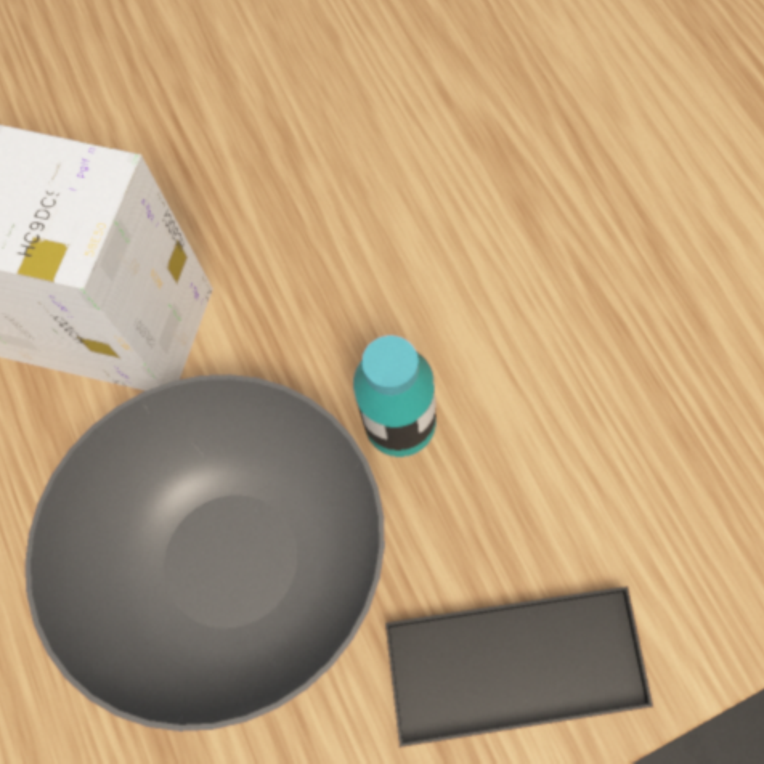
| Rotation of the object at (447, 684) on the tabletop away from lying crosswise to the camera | 7 deg |
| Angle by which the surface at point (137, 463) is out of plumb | 38 deg |
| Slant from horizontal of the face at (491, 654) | 0 deg |
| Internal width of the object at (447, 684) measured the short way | 6.5 cm |
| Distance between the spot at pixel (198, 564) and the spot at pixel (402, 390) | 17.4 cm |
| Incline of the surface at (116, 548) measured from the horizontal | 42 deg |
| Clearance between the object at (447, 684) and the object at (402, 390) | 10.2 cm |
